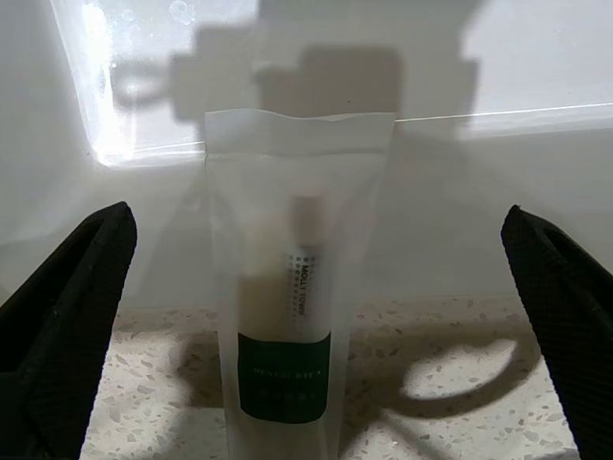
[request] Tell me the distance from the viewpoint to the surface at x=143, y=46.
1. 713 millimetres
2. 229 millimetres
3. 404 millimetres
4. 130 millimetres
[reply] 2
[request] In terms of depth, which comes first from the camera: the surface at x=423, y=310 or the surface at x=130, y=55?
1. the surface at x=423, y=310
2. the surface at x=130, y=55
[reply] 1
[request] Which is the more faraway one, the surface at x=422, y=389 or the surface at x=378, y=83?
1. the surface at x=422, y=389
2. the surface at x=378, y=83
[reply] 2
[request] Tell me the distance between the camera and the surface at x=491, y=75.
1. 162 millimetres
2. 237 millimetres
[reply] 2
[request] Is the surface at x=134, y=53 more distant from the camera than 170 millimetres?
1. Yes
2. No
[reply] 1
